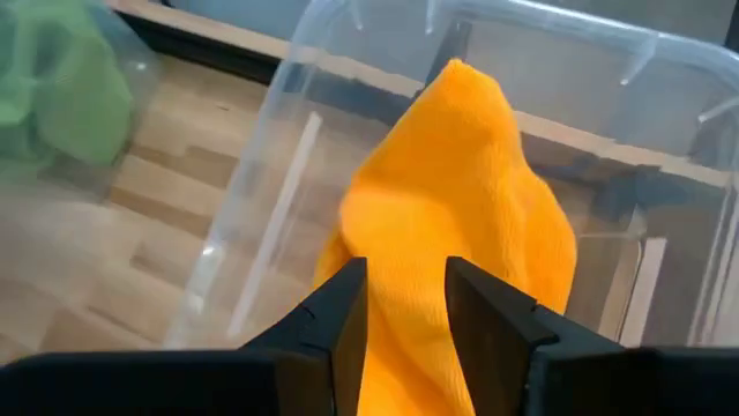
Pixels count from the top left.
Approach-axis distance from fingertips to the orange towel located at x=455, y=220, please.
0.071 m
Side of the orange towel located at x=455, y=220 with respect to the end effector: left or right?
right
